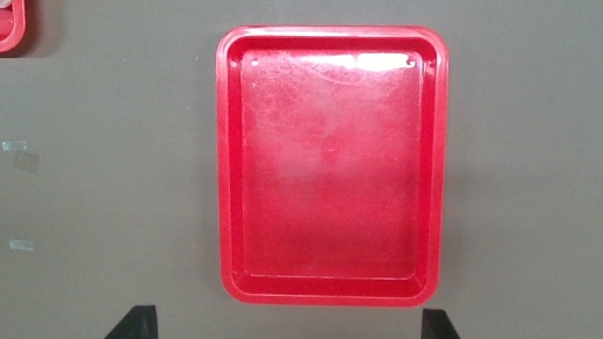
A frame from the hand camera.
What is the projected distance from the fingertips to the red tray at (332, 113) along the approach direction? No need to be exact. About 39 cm along the axis.
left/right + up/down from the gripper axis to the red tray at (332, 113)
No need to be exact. The gripper should go 3 cm to the right and 7 cm up.
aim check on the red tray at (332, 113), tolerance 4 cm no
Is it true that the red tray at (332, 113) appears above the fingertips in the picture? Yes.
